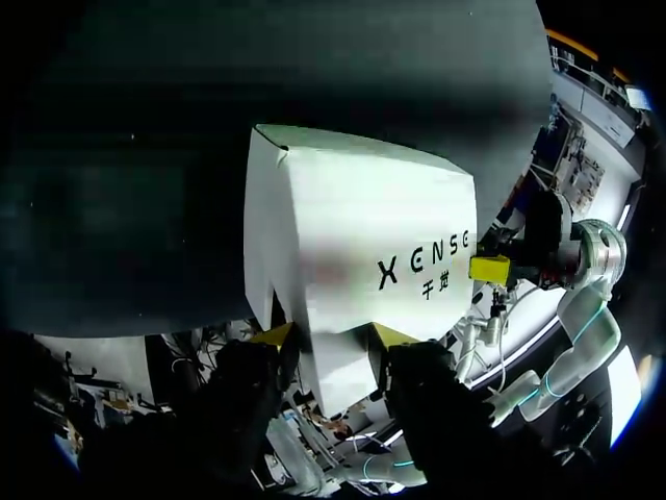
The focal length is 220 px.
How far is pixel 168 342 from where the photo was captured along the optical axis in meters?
0.779

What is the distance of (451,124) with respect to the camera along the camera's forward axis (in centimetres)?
17.8

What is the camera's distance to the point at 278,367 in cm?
7.7

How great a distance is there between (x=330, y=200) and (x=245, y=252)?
90mm

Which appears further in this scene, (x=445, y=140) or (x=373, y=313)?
(x=445, y=140)

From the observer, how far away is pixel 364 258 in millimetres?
104

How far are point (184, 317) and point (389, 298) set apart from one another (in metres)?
0.180

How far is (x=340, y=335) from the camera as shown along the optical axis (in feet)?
0.331

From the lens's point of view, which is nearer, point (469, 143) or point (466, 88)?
point (466, 88)

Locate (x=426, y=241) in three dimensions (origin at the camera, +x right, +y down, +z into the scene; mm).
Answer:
(59, -2, 134)

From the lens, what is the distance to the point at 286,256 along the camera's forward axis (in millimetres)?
95

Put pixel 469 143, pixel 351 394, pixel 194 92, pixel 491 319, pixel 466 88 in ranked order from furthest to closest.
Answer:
pixel 491 319 > pixel 469 143 > pixel 466 88 > pixel 351 394 > pixel 194 92

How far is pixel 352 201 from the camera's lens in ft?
0.317

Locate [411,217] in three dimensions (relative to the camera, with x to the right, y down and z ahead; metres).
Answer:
(0.045, -0.016, 0.122)

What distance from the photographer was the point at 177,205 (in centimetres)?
10.5

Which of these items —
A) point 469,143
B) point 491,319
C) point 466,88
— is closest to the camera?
point 466,88

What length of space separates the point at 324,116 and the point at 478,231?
1.766 ft

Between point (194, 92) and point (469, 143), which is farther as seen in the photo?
point (469, 143)

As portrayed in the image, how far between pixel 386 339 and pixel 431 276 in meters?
0.073

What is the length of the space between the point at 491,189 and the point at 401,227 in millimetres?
390

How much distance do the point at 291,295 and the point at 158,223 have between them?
0.315 ft

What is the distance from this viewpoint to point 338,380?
10.1 centimetres

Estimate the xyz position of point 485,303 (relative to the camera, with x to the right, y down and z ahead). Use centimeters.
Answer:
(294.3, 114.9, 345.8)
